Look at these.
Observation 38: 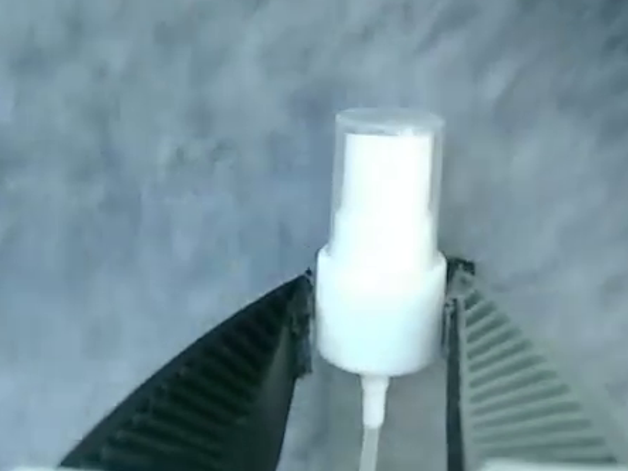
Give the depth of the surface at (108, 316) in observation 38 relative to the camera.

around 0.132 m

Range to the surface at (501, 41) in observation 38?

around 0.102 m

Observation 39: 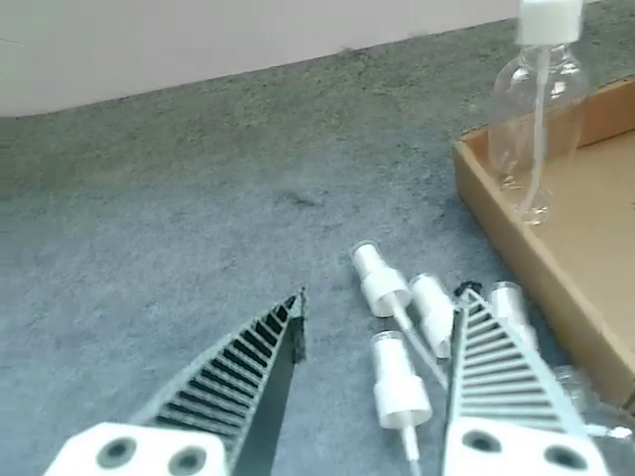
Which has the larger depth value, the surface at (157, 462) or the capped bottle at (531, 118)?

the capped bottle at (531, 118)

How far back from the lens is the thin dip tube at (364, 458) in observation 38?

around 0.136 m

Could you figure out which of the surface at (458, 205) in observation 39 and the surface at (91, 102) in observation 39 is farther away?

the surface at (91, 102) in observation 39

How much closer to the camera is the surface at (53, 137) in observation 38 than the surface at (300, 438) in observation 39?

0.099 m

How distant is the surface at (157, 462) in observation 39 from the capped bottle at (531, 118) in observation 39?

around 0.203 m

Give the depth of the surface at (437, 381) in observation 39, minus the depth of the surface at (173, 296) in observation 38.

0.089 m

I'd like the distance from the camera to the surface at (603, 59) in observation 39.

around 0.335 m

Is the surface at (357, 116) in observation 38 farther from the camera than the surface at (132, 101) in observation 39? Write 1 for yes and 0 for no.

0

